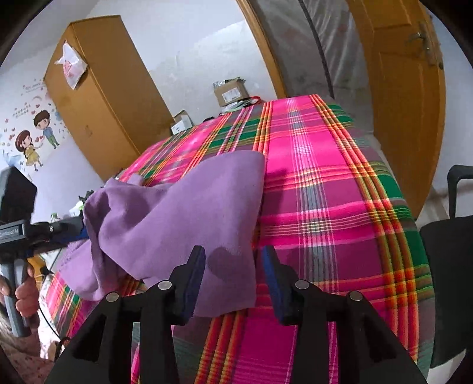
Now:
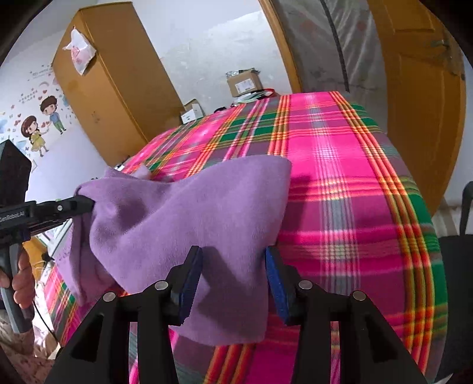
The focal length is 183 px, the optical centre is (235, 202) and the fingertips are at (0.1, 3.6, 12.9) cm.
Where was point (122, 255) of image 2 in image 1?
[128, 248]
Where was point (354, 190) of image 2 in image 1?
[326, 176]
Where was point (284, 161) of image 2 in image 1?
[259, 155]
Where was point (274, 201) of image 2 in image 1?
[253, 187]
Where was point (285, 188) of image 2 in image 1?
[261, 178]
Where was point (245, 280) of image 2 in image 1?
[233, 260]
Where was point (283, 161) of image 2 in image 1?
[258, 155]
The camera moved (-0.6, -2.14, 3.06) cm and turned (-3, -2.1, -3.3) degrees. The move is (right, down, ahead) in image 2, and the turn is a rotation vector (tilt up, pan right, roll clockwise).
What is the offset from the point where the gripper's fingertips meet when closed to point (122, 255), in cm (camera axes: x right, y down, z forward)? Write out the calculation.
Same point in image 1: (128, 248)
Lens distortion: too large to triangulate
Estimated depth ≈ 14.0 cm
Right of the camera ≈ -10.5 cm
Down from the camera ≈ 4.9 cm
Offset = (right, down, depth) − fingertips = (-10.5, 4.9, 14.0) − (0.1, 3.6, 12.9) = (-10.6, 1.3, 1.1) cm
Would closing now pinch that exact spot? no
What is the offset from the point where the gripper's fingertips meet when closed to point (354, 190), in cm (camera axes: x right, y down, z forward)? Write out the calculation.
Same point in image 1: (326, 176)
Lens distortion: noticeable, but triangulation still works here
Corrected for the turn = (326, 176) rotated by (3, 2.1, 3.3) degrees = (337, 171)
Parallax in y = 171 − 190 = -19 px
Pixels from centre = 171 − 202 = -31 px
Depth = (focal length × move down − pixels from centre × move ahead) / parallax = (183 × (-2.14) − (-31) × 3.06) / (-19) = (-391.62 − (-94.86)) / (-19) = -296.76 / (-19) = 15.6 cm
Right of the camera ≈ 11.9 cm
Down from the camera ≈ -1.3 cm
Offset = (right, down, depth) − fingertips = (11.9, -1.3, 15.6) − (0.1, 3.6, 12.9) = (11.8, -4.9, 2.7) cm
Would closing now pinch that exact spot? no
